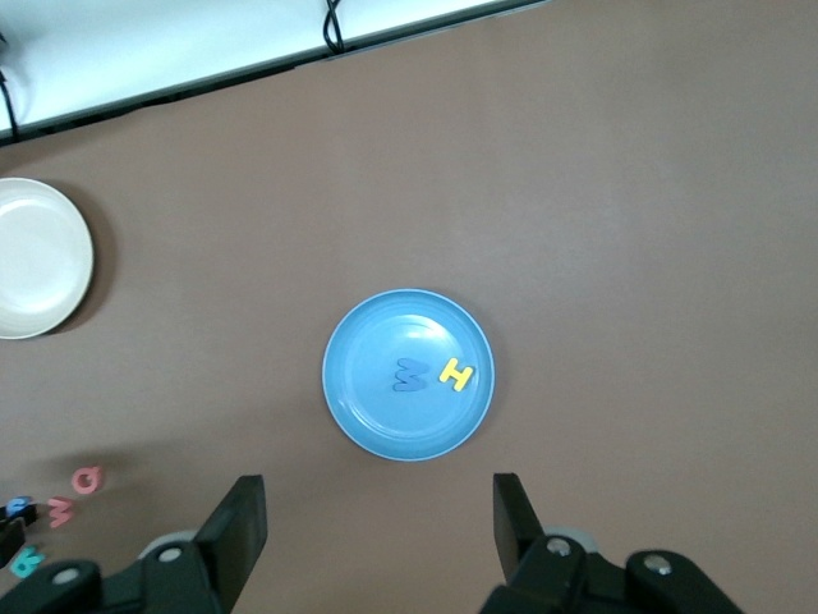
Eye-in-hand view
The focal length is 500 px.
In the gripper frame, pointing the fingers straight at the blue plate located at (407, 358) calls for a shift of 0.4 in to the right and 1.9 in down.
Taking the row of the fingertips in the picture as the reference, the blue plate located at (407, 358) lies above it.
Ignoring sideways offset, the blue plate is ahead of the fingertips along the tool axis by 16.5 in.
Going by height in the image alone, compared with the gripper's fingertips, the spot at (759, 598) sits lower.
